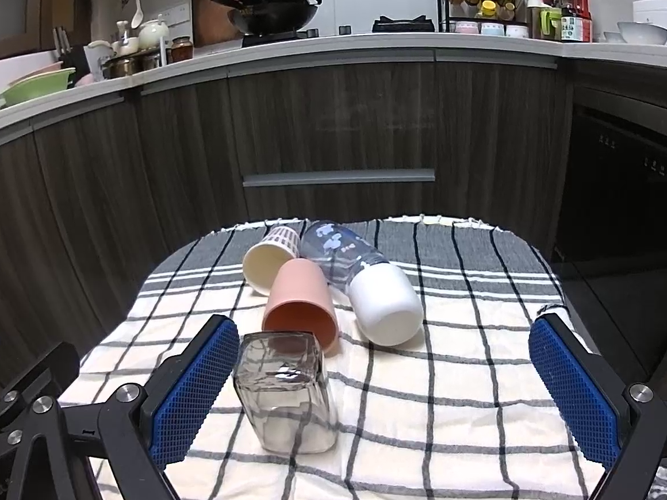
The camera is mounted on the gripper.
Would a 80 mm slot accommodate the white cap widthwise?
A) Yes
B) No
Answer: A
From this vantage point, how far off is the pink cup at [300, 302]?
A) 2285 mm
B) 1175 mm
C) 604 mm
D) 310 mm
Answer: D
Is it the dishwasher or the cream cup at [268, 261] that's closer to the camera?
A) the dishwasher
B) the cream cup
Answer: B
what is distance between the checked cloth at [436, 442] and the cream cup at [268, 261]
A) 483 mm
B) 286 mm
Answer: B
